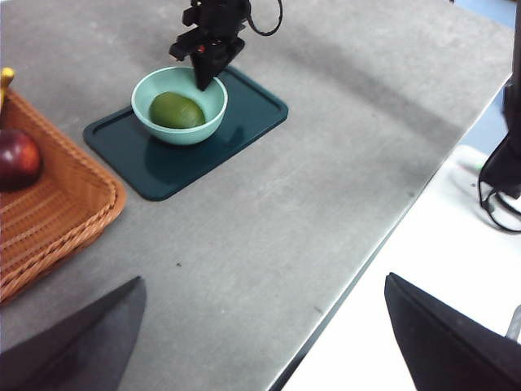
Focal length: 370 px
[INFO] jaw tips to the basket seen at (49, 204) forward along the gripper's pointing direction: 28.9 cm
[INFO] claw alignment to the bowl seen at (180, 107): left by 11.4 cm / up by 1.0 cm
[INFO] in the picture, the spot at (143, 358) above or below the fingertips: below
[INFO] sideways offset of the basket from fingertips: left by 24.9 cm
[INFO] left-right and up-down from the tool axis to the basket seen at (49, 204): left by 24.9 cm / down by 8.7 cm
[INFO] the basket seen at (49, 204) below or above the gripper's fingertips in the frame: above
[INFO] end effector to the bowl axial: 39.0 cm
